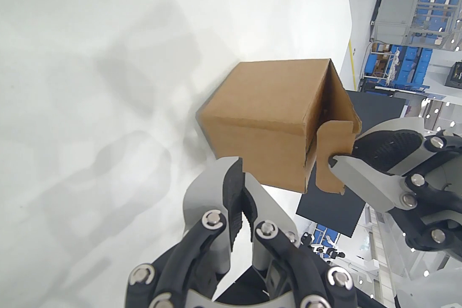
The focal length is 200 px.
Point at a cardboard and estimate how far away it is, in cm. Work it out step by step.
Pixel: (282, 115)
Opposite edges: (201, 124), (360, 126)
Size in the image = √((360 - 201)² + (126 - 124)²) = 159 px
Real size ≈ 12.1 cm
Distance = focal length × real size / size in the image = 200 × 12.1 / 159 = 15.2 cm
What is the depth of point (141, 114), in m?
0.130
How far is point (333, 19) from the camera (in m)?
0.365
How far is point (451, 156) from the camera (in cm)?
13.2
